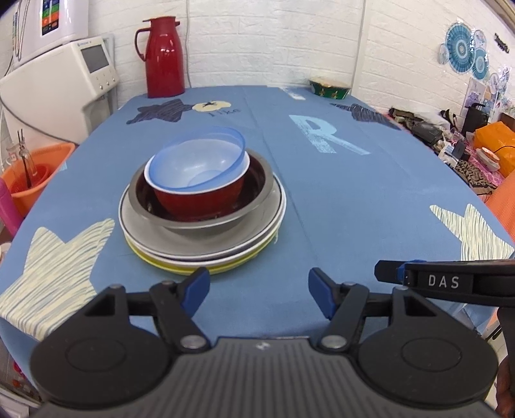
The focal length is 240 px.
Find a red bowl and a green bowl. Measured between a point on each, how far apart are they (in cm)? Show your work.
Red bowl: pixel (200, 200), depth: about 20.5 cm
Green bowl: pixel (329, 88), depth: about 75.1 cm
Offset across the image: about 52.2 cm
Depth offset = 75.1 - 20.5 = 54.6 cm
Distance = sqrt(offset across the image^2 + depth offset^2) = sqrt(52.2^2 + 54.6^2) = 75.5 cm
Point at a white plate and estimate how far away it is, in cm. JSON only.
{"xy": [180, 257], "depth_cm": 18.8}
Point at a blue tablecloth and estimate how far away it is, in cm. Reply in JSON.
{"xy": [338, 199], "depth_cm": 32.5}
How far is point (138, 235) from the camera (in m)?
0.199
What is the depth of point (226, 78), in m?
0.818
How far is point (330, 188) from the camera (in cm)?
34.3
